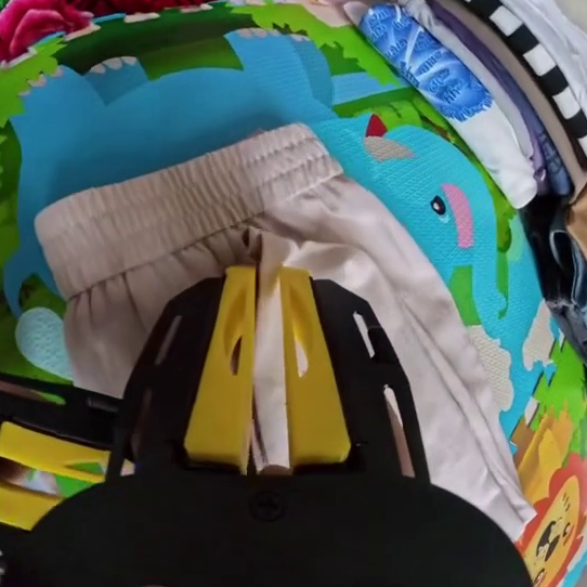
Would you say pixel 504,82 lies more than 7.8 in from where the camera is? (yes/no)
Yes.
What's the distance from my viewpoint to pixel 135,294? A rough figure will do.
19 cm.
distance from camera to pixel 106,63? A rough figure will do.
25 cm.
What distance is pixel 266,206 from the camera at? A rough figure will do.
24 cm.
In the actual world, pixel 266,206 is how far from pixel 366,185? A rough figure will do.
16 cm.
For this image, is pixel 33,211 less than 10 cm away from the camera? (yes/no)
No.
